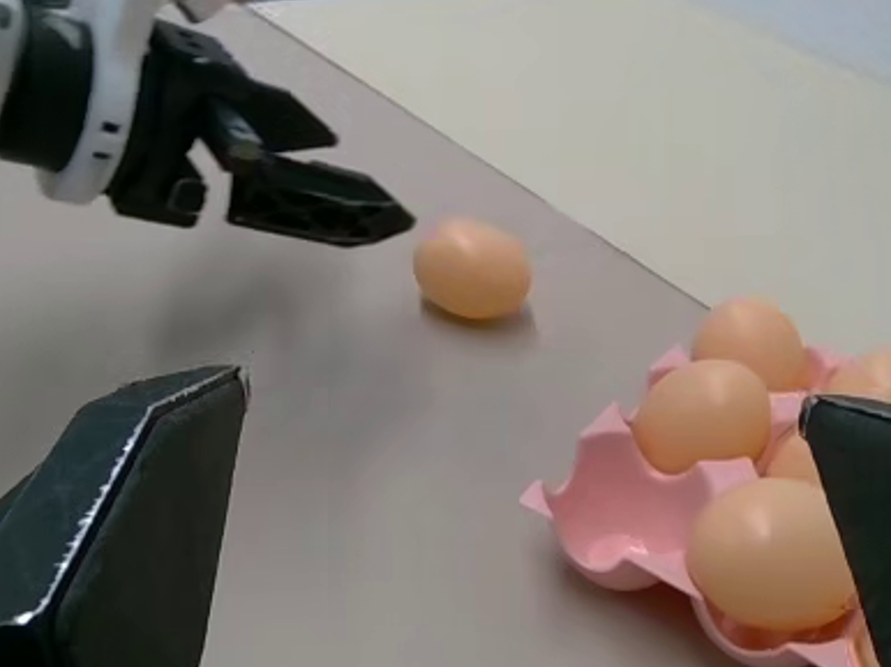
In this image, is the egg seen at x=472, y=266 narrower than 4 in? yes
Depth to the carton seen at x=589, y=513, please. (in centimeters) 27.9 cm
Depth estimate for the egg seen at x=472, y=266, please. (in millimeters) 364 mm
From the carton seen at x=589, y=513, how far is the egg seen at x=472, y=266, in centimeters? 12.4 cm
